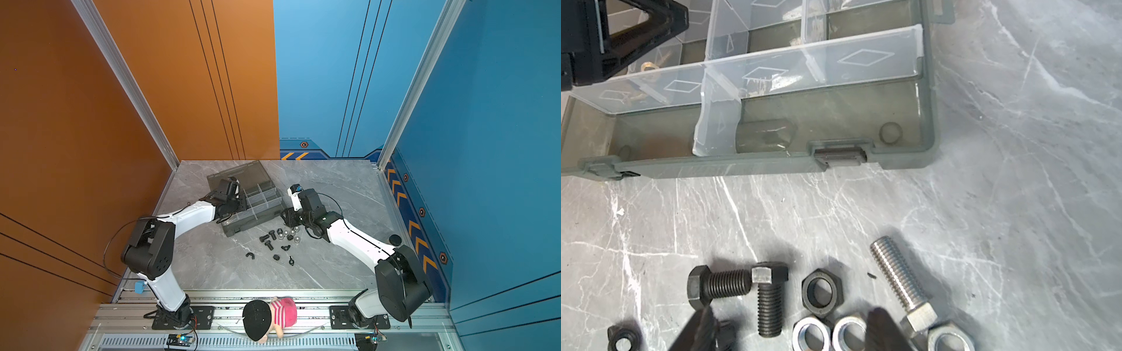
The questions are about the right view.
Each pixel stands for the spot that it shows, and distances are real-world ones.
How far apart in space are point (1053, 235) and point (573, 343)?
350 millimetres

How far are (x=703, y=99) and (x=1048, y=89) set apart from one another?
22.3 cm

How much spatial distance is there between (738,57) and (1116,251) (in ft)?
0.775

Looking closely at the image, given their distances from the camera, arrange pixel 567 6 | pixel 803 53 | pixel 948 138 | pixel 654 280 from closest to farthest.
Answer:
pixel 567 6
pixel 803 53
pixel 948 138
pixel 654 280

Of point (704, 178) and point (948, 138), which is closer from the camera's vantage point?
point (948, 138)

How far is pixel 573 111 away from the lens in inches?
10.69

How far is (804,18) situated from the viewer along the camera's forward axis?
220 millimetres

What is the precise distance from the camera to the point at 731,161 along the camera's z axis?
0.728 feet

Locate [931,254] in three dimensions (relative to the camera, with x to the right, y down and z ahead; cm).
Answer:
(5.1, 4.3, 23.2)

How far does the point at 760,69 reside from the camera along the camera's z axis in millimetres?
237

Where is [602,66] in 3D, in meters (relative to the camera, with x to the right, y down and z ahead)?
(-0.138, -0.058, 0.178)

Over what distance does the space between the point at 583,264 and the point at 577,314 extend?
3.7 cm

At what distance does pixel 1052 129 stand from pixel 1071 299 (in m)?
0.088

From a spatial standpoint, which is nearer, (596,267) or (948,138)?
(948,138)

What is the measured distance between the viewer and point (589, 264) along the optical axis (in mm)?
287

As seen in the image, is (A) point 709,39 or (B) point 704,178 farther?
(B) point 704,178

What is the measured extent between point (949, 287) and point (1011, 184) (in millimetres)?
68

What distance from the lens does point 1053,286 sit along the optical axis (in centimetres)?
21.6

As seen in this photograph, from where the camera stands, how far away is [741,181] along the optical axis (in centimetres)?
27.1

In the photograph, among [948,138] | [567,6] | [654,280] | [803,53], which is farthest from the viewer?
[654,280]

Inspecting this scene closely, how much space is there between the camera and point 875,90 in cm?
25.8

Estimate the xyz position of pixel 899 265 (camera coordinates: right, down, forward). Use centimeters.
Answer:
(3.1, 4.7, 22.1)

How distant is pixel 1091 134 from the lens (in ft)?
0.745
